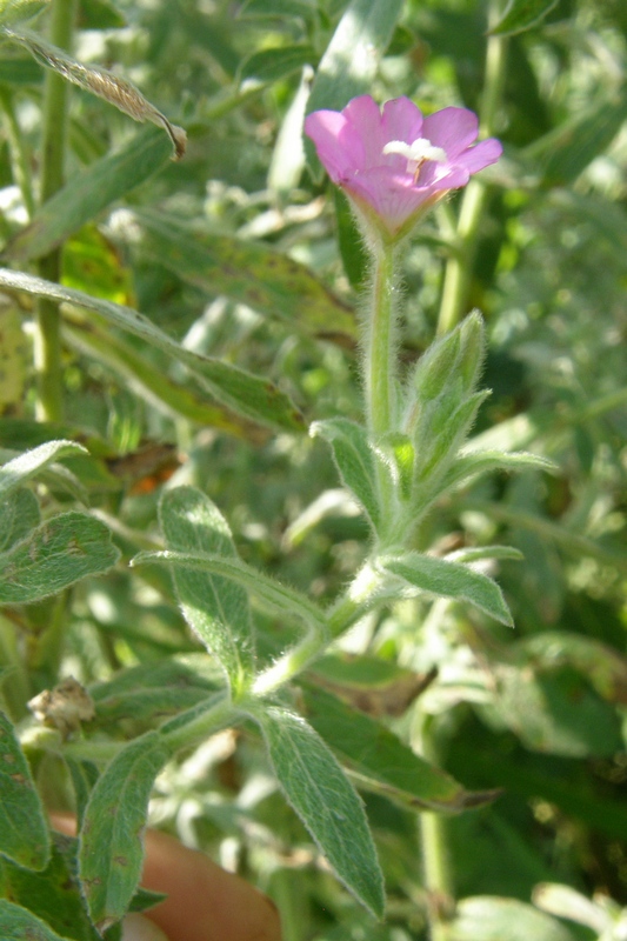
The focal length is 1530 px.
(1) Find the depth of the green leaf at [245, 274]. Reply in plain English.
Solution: Its depth is about 16.6 cm.
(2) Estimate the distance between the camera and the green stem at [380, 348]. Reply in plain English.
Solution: That's 13.0 cm.
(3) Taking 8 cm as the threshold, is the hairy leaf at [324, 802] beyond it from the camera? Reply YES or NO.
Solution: YES
